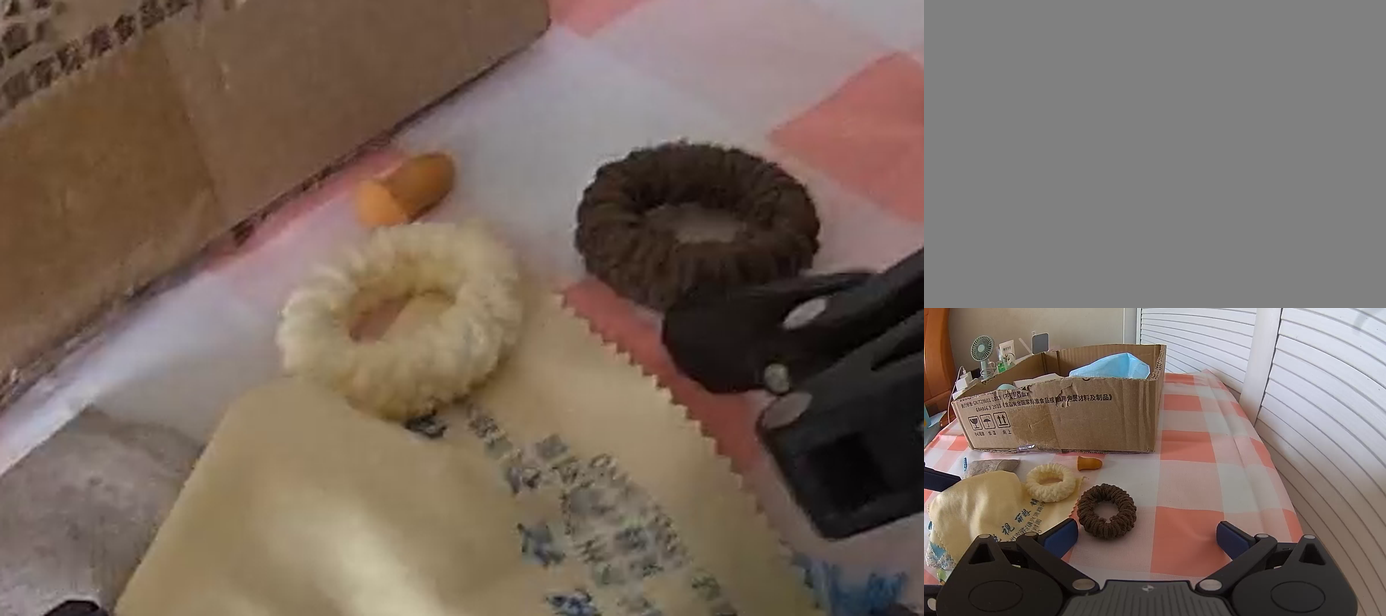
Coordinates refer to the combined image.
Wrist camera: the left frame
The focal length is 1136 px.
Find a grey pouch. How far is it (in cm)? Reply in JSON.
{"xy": [44, 526], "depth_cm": 17.4}
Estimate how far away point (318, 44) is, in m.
0.226
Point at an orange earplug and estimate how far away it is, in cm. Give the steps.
Location: (404, 193)
Endpoints: (356, 222), (454, 163)
Span in pixels = sqrt((454 - 356)**2 + (222 - 163)**2) = 114 px
Actual span ~ 2.5 cm
Depth = focal length * actual span / span in pixels = 1136 * 2.5 / 114 = 24.9 cm
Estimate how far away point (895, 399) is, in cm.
12.8
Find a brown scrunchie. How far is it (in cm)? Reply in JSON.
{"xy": [697, 223], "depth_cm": 22.6}
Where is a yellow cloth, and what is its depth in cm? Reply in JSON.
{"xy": [438, 587], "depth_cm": 14.1}
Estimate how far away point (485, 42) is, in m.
0.259
